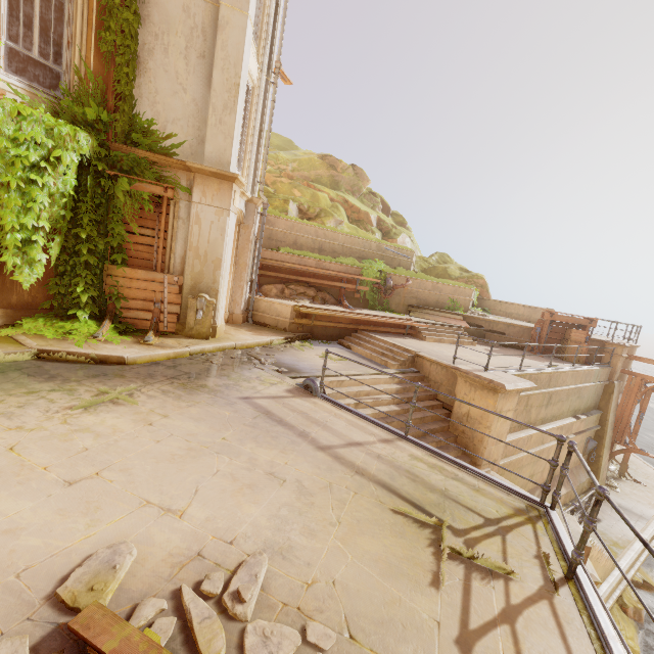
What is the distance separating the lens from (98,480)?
11.3ft

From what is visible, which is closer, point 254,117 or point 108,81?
point 108,81

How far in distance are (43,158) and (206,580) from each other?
8546 millimetres

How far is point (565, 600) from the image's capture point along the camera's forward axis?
3.00 meters

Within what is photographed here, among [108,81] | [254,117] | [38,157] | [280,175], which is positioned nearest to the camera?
[38,157]

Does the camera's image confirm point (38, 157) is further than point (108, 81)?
No

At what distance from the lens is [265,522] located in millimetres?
3287

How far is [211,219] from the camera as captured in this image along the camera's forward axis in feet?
28.9

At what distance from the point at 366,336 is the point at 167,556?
1051 cm

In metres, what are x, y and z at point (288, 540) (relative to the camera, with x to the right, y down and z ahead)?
(-0.37, 2.04, 3.13)

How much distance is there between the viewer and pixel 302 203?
19781 millimetres

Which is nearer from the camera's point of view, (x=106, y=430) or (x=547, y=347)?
(x=106, y=430)

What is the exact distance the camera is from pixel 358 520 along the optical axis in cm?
354

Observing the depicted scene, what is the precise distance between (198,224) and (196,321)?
2605 millimetres

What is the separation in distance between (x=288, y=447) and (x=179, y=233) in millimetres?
6734

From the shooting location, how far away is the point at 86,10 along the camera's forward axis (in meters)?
7.16

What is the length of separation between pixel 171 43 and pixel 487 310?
20301 millimetres

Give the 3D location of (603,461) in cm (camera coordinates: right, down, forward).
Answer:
(1291, 628, 1527)

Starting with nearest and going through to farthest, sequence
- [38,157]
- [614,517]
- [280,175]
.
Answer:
[38,157], [614,517], [280,175]

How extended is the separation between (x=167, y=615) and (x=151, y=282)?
800cm

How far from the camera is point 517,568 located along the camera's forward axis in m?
3.27

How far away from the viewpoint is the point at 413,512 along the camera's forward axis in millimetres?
3754

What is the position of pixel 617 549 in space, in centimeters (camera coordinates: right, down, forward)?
(1047, 800, 1177)
